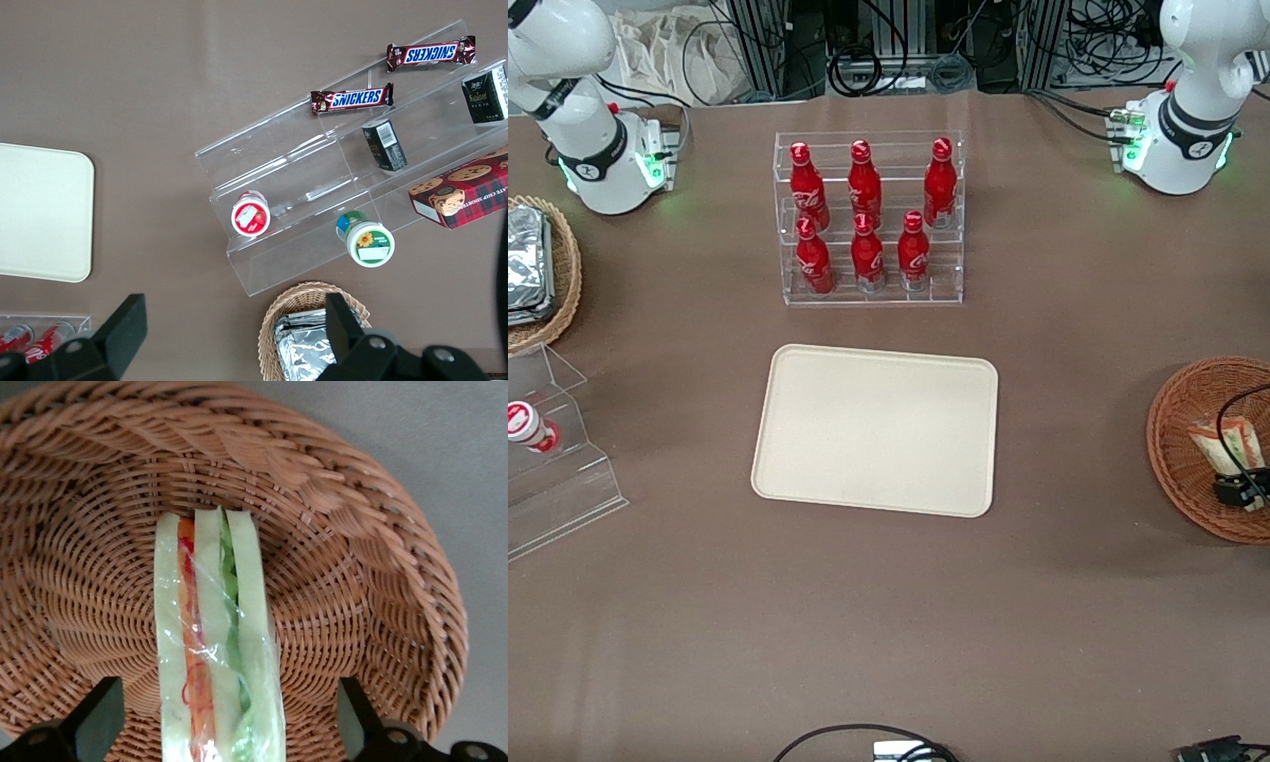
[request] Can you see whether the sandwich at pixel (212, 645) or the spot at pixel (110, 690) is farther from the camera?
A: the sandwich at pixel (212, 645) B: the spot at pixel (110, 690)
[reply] A: the sandwich at pixel (212, 645)
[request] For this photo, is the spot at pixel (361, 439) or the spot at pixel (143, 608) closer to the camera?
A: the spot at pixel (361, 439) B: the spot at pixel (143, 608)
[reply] A: the spot at pixel (361, 439)
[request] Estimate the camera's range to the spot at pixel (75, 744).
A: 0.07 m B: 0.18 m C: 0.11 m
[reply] C: 0.11 m
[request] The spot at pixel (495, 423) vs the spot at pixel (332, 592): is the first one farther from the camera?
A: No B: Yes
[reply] A: No
